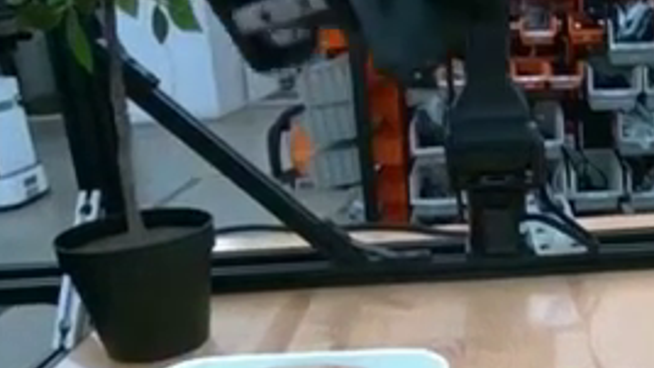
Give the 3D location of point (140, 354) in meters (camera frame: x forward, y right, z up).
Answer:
(0.598, -0.133, -0.125)

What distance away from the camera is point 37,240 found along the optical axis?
11.139ft

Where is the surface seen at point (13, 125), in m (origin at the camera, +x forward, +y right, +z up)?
(3.835, -1.349, 0.240)

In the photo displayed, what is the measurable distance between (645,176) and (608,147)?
130mm

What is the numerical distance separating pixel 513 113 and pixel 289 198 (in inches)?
8.15

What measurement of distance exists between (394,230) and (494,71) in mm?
207

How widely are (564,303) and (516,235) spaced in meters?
0.099

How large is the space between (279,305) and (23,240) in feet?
9.758

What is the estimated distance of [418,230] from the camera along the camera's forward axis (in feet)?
2.588

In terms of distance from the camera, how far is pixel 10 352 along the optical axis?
2626 millimetres

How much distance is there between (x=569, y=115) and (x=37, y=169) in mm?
2612

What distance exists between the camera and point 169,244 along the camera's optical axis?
580 millimetres

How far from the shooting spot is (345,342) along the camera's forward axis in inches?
23.17

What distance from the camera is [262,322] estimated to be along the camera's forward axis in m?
0.645

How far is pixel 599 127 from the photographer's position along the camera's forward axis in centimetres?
210.3

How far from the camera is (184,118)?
69.2cm

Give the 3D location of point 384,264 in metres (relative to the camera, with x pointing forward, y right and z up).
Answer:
(0.698, 0.052, -0.071)

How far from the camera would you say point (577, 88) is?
6.844 feet
